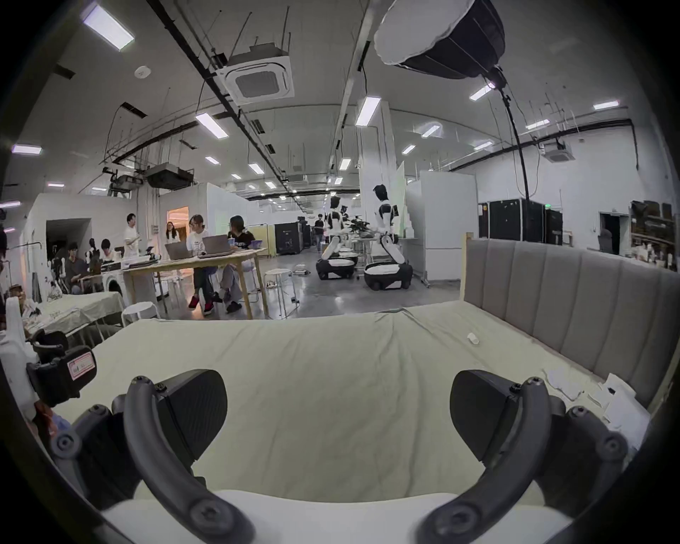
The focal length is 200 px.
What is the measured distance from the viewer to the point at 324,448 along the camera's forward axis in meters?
0.288

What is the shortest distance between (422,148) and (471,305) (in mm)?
8563

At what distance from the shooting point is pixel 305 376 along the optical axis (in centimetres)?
51.8

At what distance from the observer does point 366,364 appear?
56.5 centimetres

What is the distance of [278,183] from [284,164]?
0.954 metres

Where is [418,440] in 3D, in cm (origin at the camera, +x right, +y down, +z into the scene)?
(15.3, 33.0, 28.5)

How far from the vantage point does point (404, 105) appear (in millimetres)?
4684

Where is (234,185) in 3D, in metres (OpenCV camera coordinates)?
(-4.546, -3.754, 7.429)

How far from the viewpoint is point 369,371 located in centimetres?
53.2

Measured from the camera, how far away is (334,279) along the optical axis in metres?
3.678

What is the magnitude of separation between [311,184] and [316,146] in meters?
1.661

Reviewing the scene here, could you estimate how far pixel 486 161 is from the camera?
5283 mm

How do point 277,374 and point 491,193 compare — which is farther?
point 491,193

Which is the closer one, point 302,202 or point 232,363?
point 232,363

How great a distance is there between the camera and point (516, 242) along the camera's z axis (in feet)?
2.000

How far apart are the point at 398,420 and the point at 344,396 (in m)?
0.147

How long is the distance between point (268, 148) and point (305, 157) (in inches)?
65.28

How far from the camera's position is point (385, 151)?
516.2 centimetres

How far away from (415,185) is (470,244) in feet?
8.058

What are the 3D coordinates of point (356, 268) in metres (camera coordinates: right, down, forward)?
(0.323, -0.068, 4.091)

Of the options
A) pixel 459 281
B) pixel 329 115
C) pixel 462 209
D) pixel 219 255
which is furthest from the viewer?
pixel 329 115

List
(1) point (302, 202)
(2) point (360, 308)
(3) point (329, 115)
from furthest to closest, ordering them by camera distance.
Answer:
(1) point (302, 202) → (3) point (329, 115) → (2) point (360, 308)

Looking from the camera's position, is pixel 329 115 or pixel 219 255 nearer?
pixel 219 255
